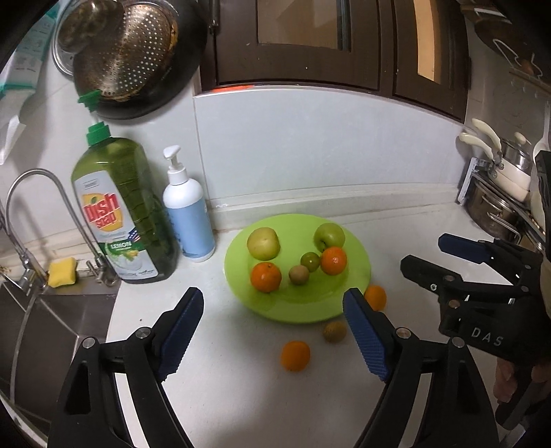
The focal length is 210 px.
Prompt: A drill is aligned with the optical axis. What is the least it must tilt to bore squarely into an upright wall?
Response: 37°.

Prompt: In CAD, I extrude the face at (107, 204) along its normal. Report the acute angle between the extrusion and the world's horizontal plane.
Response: 1°.

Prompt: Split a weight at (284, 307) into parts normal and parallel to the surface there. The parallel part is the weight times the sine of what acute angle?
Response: 17°.

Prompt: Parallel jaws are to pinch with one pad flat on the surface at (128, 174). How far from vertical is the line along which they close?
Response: 82°.

